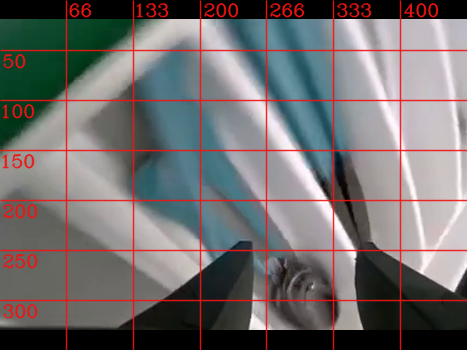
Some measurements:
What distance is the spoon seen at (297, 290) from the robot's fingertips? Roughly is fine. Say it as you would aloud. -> nine centimetres
